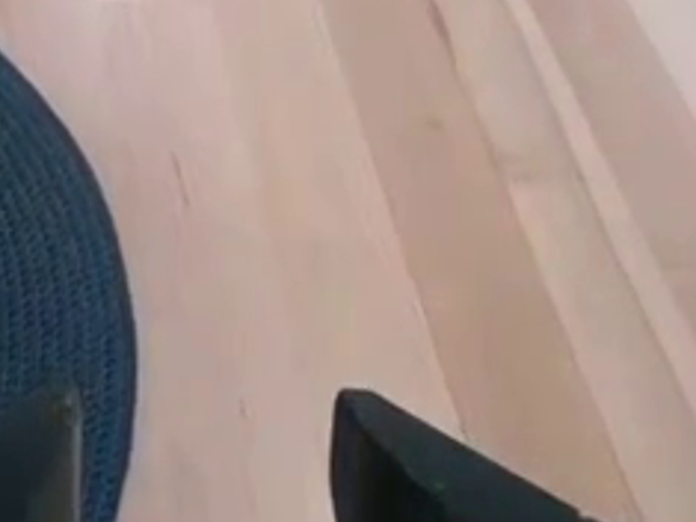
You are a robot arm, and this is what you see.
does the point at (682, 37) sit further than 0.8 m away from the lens No.
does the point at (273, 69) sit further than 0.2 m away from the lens Yes.
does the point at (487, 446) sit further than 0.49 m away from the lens No.
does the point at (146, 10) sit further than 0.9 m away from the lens No.
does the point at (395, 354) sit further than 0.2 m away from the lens Yes.
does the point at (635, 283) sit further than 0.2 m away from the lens Yes.
